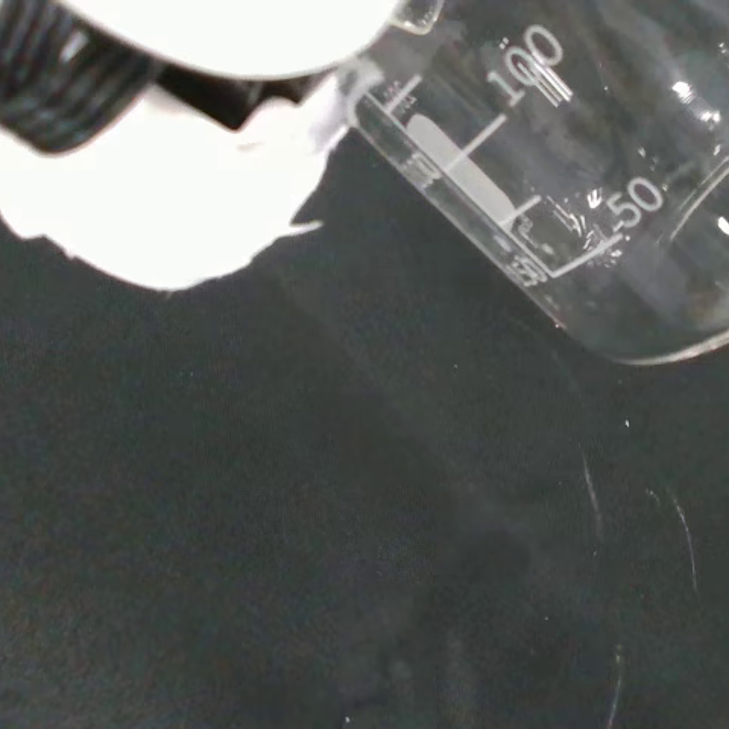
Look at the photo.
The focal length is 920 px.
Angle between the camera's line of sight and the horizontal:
73 deg
